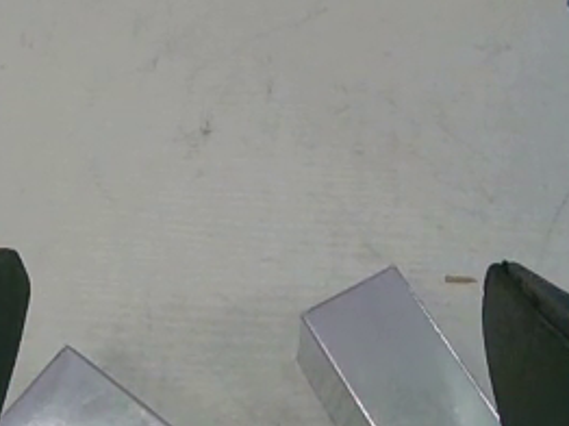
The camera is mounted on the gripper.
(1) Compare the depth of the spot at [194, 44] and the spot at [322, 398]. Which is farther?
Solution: spot at [194, 44]
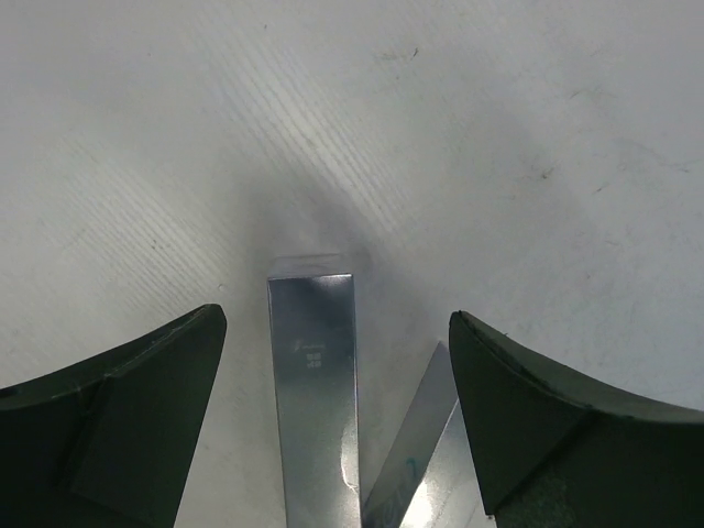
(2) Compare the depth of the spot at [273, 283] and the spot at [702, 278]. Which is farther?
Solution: spot at [702, 278]
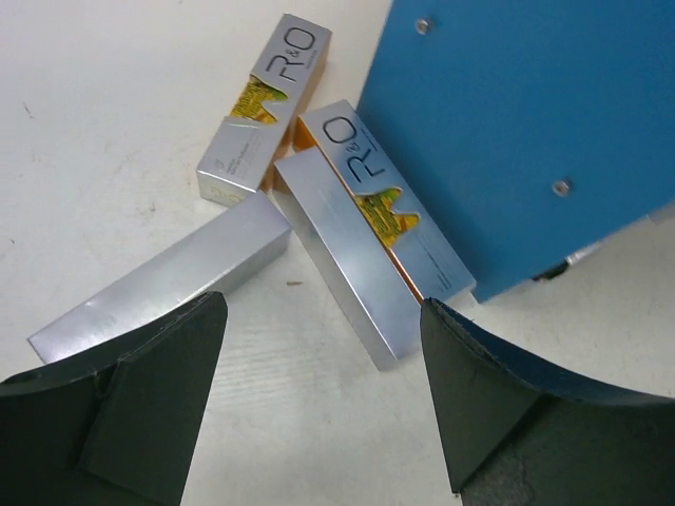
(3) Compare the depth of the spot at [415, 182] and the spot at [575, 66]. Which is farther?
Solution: spot at [415, 182]
